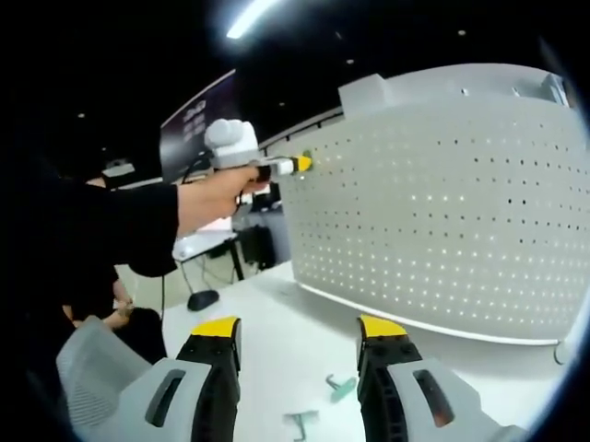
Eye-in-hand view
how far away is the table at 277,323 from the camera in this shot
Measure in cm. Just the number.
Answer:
36.9
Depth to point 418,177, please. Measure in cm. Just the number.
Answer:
23.3
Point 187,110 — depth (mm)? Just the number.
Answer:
657
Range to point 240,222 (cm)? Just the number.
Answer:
332.8
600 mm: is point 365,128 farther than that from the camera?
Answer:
nope
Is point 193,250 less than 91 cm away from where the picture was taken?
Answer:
yep
